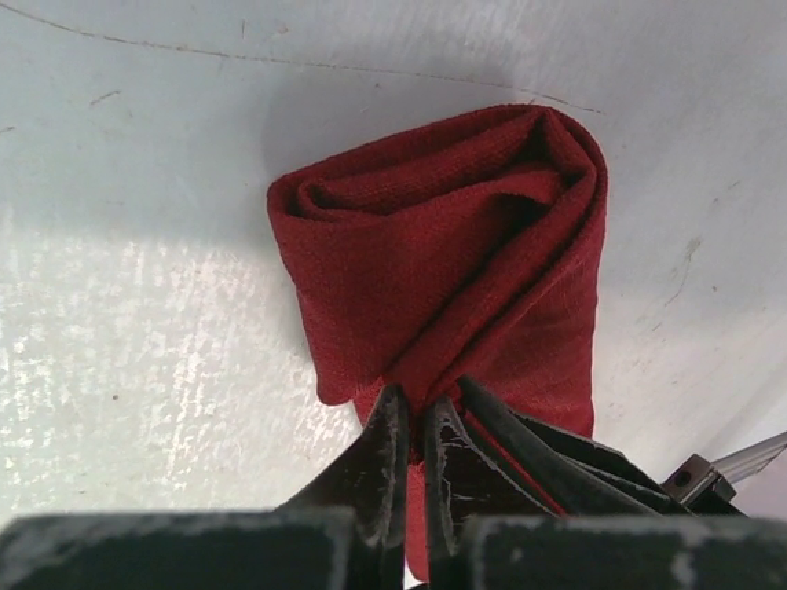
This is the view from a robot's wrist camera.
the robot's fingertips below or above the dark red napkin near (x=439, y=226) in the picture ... below
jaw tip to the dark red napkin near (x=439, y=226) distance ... 4 cm
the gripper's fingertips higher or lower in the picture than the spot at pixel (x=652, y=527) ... higher
